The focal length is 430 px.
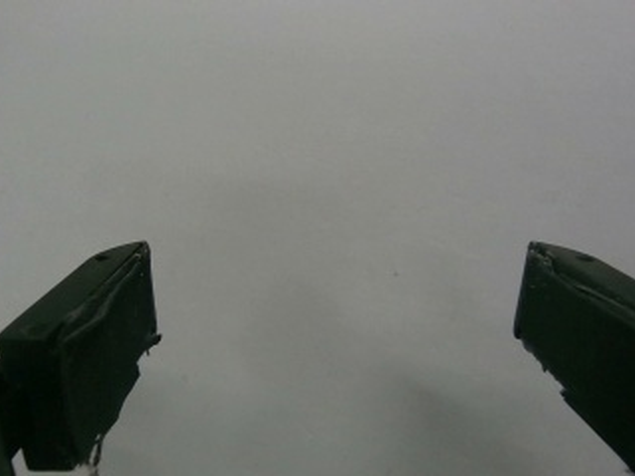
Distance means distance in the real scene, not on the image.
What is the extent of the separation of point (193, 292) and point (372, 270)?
0.061m

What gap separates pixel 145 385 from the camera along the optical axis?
0.124 metres

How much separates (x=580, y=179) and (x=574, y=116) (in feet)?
0.129

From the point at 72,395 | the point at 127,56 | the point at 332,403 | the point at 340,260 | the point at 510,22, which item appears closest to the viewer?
the point at 72,395

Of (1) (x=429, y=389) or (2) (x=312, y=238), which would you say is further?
(2) (x=312, y=238)

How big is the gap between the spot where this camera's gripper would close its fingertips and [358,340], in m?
0.035

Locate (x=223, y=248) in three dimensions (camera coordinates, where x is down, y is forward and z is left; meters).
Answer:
(0.004, 0.152, 0.034)

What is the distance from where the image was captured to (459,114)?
19.6cm

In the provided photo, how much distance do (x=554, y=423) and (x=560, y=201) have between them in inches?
3.32

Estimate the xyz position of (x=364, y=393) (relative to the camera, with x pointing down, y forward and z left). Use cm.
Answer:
(4.5, 12.6, -1.3)

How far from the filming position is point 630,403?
68mm

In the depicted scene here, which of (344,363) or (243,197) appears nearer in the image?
(344,363)

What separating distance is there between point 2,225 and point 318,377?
13.0 cm

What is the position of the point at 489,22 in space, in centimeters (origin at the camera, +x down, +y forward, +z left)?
(-11.9, 24.1, -9.4)

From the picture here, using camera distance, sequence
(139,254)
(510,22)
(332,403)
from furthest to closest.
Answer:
(510,22), (332,403), (139,254)

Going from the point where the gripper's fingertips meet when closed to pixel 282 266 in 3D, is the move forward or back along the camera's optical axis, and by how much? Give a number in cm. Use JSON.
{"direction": "forward", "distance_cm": 3.7}

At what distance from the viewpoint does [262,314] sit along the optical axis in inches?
5.48

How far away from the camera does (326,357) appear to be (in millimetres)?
132

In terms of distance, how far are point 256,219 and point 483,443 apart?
0.333 ft

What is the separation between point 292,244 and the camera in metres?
0.155

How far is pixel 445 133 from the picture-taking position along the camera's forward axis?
0.188 m

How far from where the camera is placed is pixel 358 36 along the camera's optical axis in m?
0.231

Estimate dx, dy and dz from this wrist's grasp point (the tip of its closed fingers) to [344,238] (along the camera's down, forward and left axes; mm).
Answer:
(-6, 44, -6)

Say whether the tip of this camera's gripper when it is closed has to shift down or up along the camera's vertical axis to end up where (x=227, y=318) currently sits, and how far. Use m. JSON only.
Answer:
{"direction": "down", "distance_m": 0.019}

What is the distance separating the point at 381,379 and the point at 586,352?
0.209 feet

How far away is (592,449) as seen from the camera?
0.121 metres

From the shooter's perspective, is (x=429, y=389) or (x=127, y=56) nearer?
(x=429, y=389)
